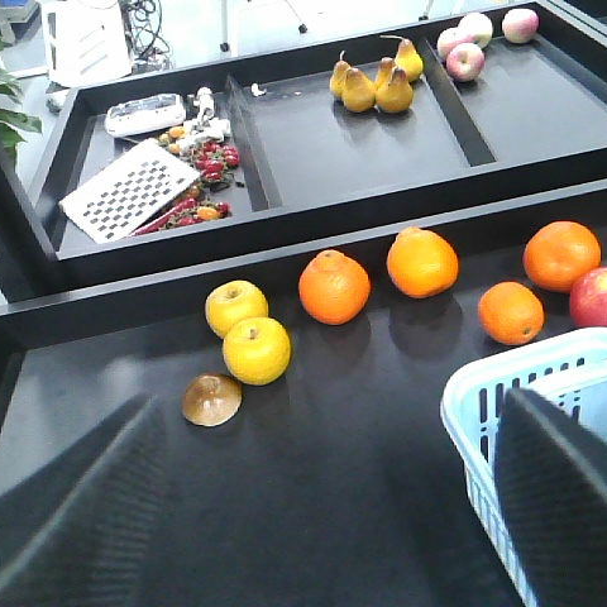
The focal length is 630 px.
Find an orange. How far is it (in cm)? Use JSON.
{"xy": [335, 283], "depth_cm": 78.1}
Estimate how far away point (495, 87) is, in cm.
131.1
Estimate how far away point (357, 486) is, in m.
0.636
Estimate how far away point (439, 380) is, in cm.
72.8
